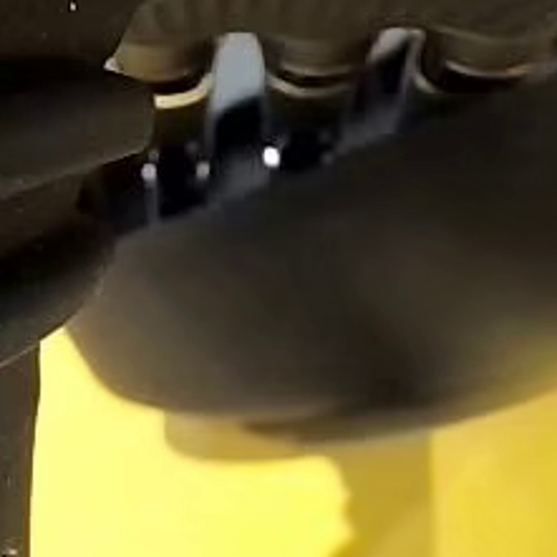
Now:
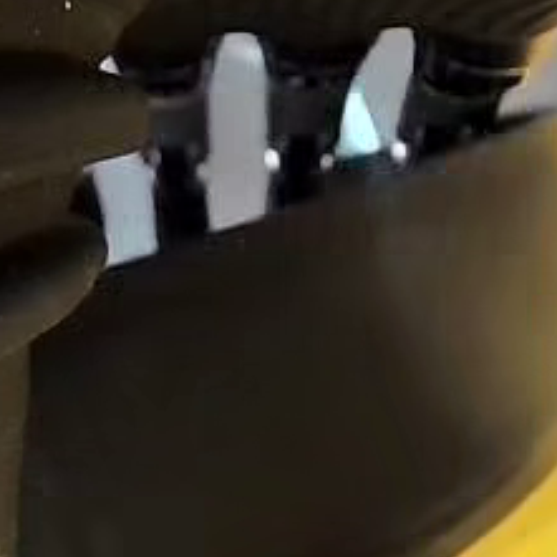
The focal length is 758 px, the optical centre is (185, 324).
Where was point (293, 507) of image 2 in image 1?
[415, 376]
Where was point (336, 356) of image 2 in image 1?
[463, 249]
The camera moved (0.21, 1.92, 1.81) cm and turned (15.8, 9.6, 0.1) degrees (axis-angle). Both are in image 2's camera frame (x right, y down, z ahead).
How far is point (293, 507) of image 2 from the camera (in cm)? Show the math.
Same point in image 1: (415, 376)
Lens distortion: small
Corrected for the turn = (415, 376) rotated by (-15.8, -9.6, -0.1) degrees = (291, 590)
Parallax in y = 590 − 507 = 83 px
Pixels from centre = 590 − 324 = 266 px
Depth = (focal length × move down − pixels from centre × move ahead) / parallax = (758 × 1.92 − 266 × 1.81) / 83 = (1455.36 − 481.46) / 83 = 973.9 / 83 = 11.7 cm
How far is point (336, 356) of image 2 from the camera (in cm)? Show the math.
Same point in image 1: (463, 249)
Lens distortion: small
Corrected for the turn = (463, 249) rotated by (-15.8, -9.6, -0.1) degrees = (328, 458)
Parallax in y = 458 − 356 = 102 px
Pixels from centre = 458 − 324 = 134 px
Depth = (focal length × move down − pixels from centre × move ahead) / parallax = (758 × 1.92 − 134 × 1.81) / 102 = (1455.36 − 242.54) / 102 = 1212.82 / 102 = 11.9 cm
